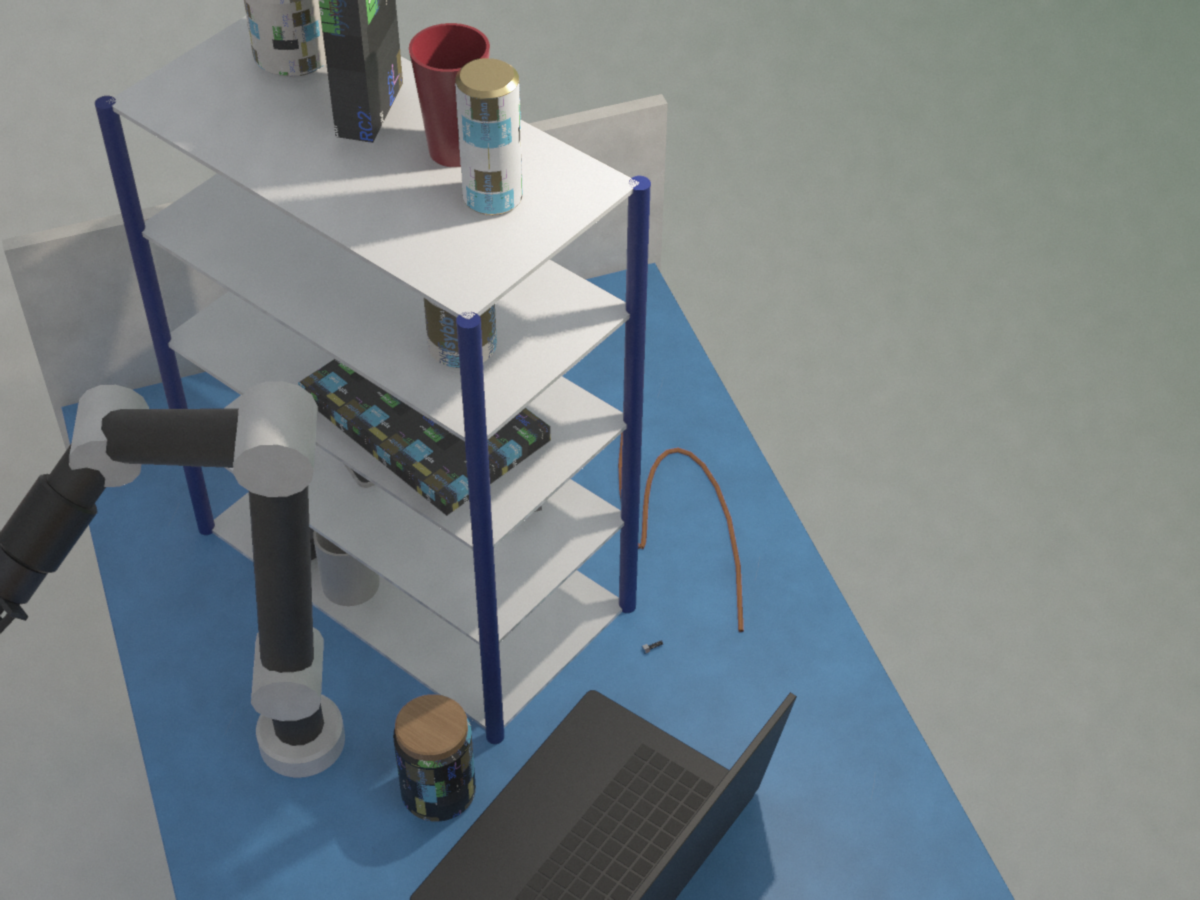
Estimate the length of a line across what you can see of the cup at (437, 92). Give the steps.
Real span: about 10.5 cm
Edge pixels: (426, 139), (455, 23)
Apparent span = sqrt((455 - 426)^2 + (139 - 23)^2) = 120 px
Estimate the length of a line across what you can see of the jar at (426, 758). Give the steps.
Real span: about 7.6 cm
Edge pixels: (397, 763), (472, 752)
Apparent span = sqrt((472 - 397)^2 + (763 - 752)^2) = 76 px
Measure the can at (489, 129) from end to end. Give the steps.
Real span: about 13.8 cm
Edge pixels: (485, 58), (495, 214)
Apparent span = sqrt((495 - 485)^2 + (214 - 58)^2) = 156 px
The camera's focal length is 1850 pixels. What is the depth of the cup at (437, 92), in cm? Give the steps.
Distance = focal length * real span / apparent span = 1850 * 10.5 / 120 = 161.9 cm
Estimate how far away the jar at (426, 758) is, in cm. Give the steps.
Distance = focal length * real span / apparent span = 1850 * 7.6 / 76 = 185.0 cm
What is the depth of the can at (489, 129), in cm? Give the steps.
Distance = focal length * real span / apparent span = 1850 * 13.8 / 156 = 163.7 cm
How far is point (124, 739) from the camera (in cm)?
291.2
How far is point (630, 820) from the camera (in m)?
1.920
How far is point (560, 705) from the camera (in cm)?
203.0
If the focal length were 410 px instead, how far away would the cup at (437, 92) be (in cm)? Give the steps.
Distance = focal length * real span / apparent span = 410 * 10.5 / 120 = 35.9 cm
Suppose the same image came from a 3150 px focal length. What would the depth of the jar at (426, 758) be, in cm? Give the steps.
Distance = focal length * real span / apparent span = 3150 * 7.6 / 76 = 315.0 cm
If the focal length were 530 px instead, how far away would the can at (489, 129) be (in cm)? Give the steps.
Distance = focal length * real span / apparent span = 530 * 13.8 / 156 = 46.9 cm
